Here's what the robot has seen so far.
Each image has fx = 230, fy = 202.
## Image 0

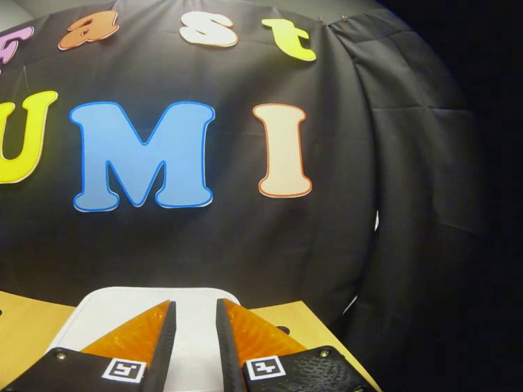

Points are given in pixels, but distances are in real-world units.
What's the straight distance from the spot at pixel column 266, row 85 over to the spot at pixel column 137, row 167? 44.9cm
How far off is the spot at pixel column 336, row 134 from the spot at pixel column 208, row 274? 61.9cm
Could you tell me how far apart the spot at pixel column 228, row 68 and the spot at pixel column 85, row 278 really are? 76.1cm
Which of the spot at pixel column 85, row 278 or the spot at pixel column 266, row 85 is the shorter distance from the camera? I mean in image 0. the spot at pixel column 85, row 278
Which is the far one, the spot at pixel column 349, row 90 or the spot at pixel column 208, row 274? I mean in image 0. the spot at pixel column 349, row 90
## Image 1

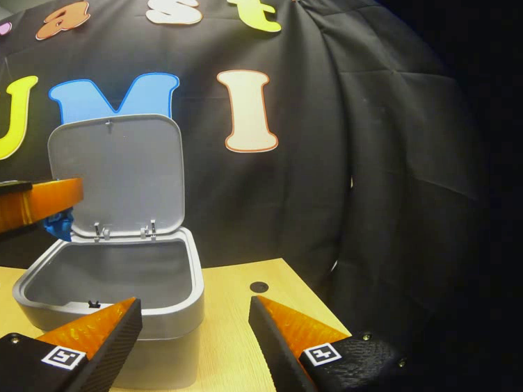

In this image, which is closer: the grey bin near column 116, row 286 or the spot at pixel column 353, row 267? the grey bin near column 116, row 286
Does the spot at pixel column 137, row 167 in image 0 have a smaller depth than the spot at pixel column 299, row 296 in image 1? yep
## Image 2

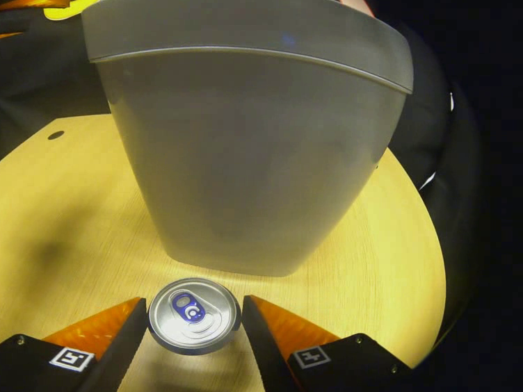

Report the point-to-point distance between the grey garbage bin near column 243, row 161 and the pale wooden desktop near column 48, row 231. 30.8cm
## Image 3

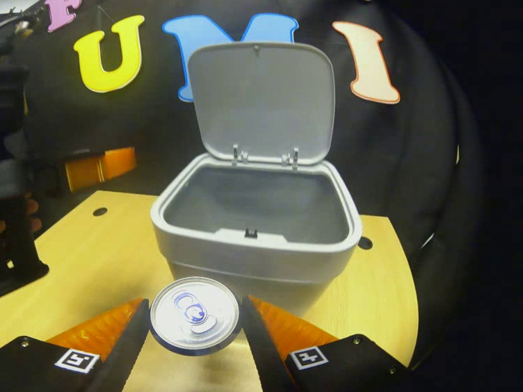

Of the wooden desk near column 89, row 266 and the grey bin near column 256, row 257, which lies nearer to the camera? the grey bin
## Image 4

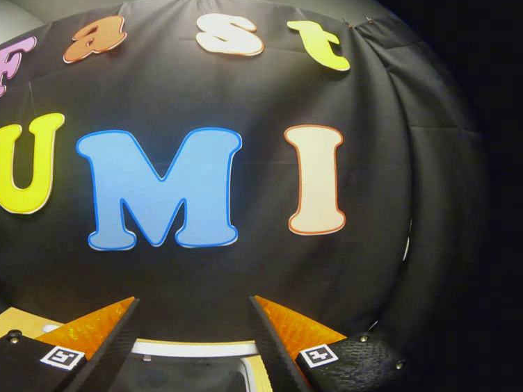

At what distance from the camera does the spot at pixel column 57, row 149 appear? 32.9cm
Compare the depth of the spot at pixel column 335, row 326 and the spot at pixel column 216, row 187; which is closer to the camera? the spot at pixel column 216, row 187
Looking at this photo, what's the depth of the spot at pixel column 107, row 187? 36.4cm
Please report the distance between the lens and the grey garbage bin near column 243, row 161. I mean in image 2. 11.9cm
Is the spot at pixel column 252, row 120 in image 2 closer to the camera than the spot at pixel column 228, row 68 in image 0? yep
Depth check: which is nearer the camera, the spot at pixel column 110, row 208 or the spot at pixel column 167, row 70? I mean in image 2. the spot at pixel column 167, row 70
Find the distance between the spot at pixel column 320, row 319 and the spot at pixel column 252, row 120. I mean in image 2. 23.5cm
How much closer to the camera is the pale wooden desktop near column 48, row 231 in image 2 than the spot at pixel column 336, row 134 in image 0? 48.2cm
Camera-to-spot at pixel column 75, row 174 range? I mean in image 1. 21.5cm
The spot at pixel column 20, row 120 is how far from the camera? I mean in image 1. 28.8cm
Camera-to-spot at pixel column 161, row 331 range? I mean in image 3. 9.7cm
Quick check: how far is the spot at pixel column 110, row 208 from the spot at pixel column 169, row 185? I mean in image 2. 20.0cm
